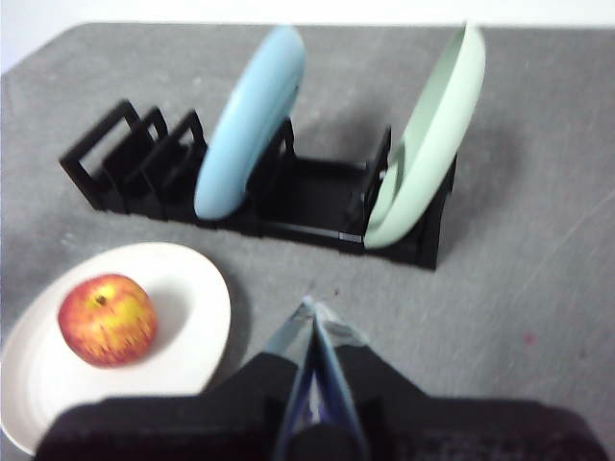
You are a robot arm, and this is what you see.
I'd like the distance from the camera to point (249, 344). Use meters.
0.380 meters or so.
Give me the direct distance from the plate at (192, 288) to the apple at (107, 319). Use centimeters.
The distance is about 9.5 centimeters.
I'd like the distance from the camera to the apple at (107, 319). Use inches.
About 13.1 inches from the camera.
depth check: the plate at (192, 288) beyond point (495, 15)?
nope
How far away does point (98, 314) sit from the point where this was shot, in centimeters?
Roughly 33.4 centimeters from the viewpoint.
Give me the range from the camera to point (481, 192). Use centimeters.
Its depth is about 45.3 centimeters.
